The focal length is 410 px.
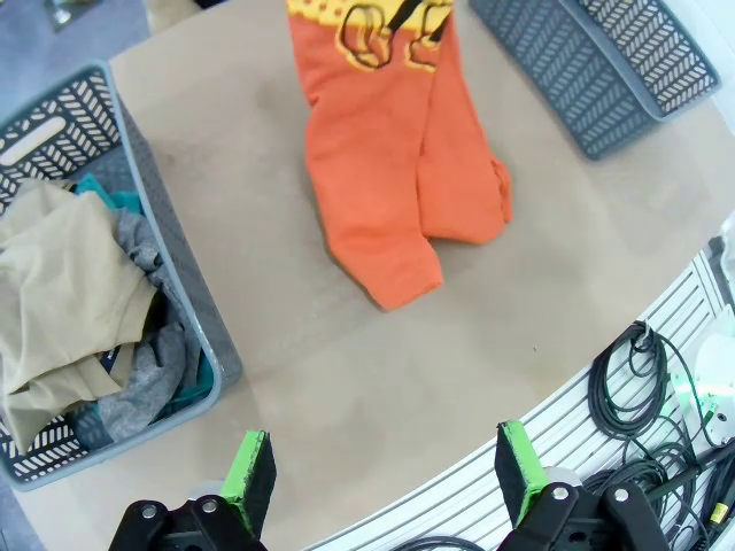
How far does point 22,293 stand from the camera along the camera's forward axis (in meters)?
0.199

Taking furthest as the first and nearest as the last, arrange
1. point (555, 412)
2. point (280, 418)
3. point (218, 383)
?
point (555, 412), point (280, 418), point (218, 383)

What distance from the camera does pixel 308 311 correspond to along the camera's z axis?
37.7 centimetres

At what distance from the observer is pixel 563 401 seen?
1.807ft

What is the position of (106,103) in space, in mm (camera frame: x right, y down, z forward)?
(-251, -179, 305)

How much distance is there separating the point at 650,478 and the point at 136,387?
720 millimetres

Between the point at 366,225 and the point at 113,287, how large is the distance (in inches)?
8.01

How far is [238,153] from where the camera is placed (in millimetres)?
389

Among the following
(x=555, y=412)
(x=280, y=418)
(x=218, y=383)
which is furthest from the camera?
(x=555, y=412)

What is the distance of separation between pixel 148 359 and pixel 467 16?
1.751 ft

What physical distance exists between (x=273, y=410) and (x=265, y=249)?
0.491 ft

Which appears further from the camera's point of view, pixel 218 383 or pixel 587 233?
pixel 587 233

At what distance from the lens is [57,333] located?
19.9 cm

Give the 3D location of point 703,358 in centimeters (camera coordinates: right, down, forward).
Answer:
(59.9, 11.7, 57.8)

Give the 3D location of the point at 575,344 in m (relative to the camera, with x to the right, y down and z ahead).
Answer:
(0.218, 0.055, 0.408)

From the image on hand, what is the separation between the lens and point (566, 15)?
33.0cm

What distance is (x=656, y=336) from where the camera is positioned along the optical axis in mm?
560

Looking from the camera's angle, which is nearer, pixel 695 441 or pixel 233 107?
pixel 233 107

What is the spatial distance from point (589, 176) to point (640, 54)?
0.814 ft

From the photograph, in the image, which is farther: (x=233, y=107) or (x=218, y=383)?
(x=233, y=107)

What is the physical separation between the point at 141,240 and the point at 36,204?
0.142 meters

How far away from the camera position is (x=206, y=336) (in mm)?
245

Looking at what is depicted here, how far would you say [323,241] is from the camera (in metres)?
0.388
